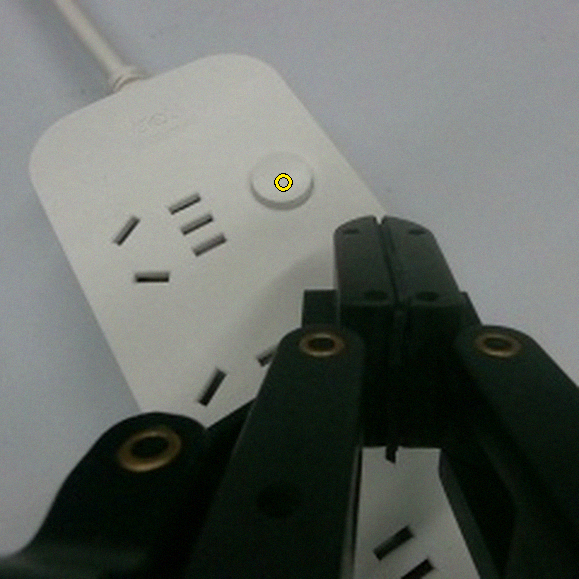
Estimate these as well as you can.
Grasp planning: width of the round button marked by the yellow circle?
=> 1.4 centimetres
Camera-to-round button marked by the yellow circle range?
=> 12.1 centimetres
